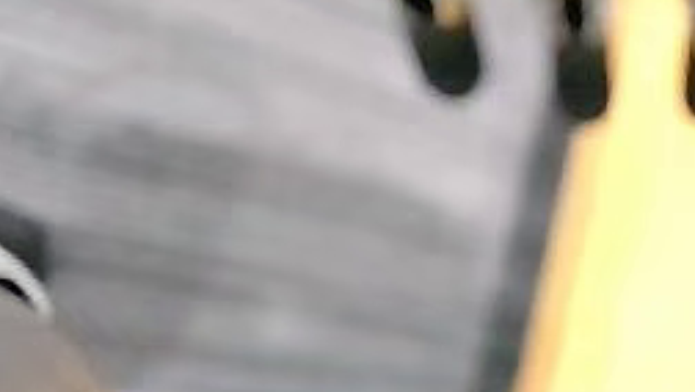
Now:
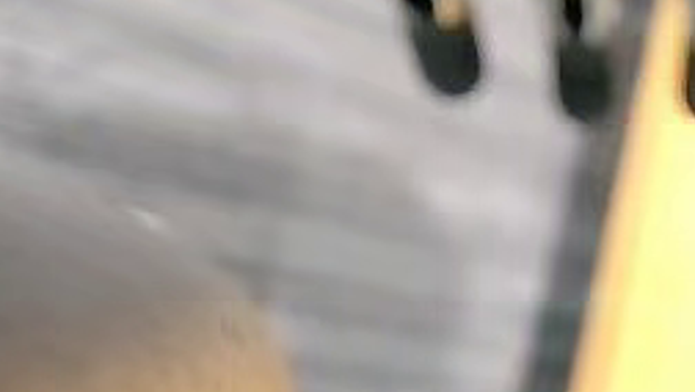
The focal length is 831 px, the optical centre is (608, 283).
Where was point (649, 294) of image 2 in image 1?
[605, 275]
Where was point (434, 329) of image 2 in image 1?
[383, 318]
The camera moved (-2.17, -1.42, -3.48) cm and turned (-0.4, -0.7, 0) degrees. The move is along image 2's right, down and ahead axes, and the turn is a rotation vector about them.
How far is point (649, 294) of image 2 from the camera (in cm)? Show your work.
In image 1: (605, 275)
Lens distortion: small
With the camera's turn undone = (605, 275) rotated by (0.4, 0.7, 0) degrees = (615, 269)
Parallax in x = 615 - 649 = -34 px
Pixels from centre = 615 - 608 = 7 px
Depth = (focal length × move right - pixels from centre × move ahead) / parallax = (831 × (-2.17) - 7 × (-3.48)) / (-34) = (-1803.27 - (-24.36)) / (-34) = -1778.91 / (-34) = 52.3 cm
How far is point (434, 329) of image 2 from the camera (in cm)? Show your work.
In image 1: (383, 318)
Lens distortion: small
With the camera's turn undone = (383, 318) rotated by (0.4, 0.7, 0) degrees = (394, 312)
Parallax in x = 394 - 434 = -40 px
Pixels from centre = 394 - 608 = -214 px
Depth = (focal length × move right - pixels from centre × move ahead) / parallax = (831 × (-2.17) - (-214) × (-3.48)) / (-40) = (-1803.27 - 744.72) / (-40) = -2547.99 / (-40) = 63.7 cm
